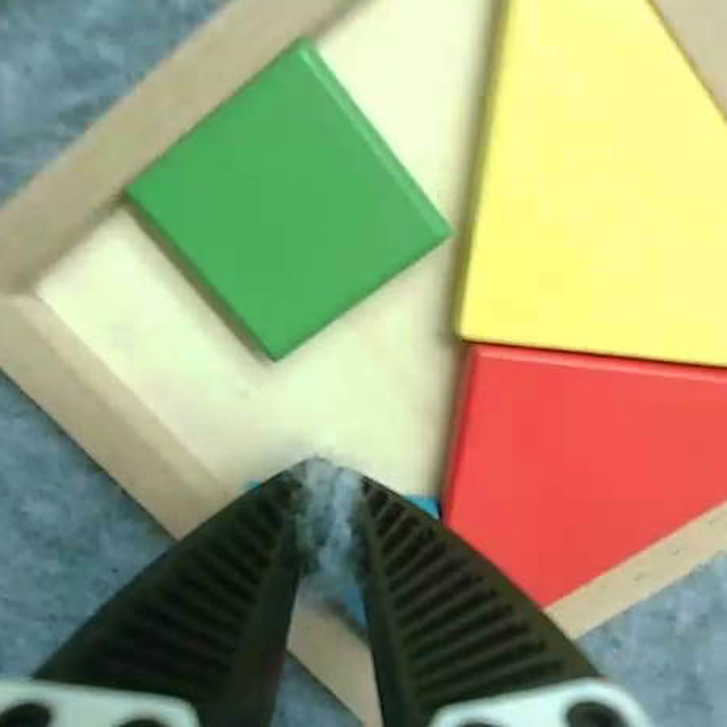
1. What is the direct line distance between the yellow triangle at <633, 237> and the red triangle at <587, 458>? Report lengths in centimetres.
4 cm.
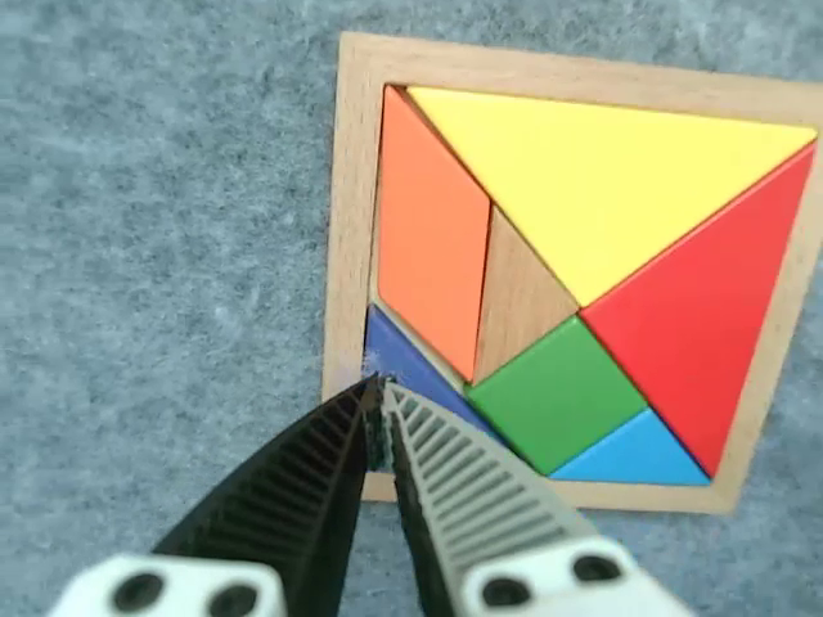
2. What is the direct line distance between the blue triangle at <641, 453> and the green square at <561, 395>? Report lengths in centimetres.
3 cm.
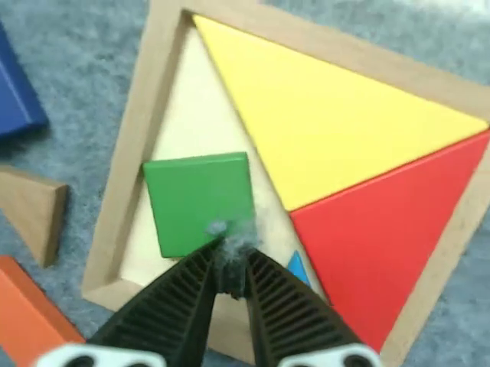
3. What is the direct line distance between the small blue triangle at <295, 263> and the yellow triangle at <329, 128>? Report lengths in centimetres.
5 cm.
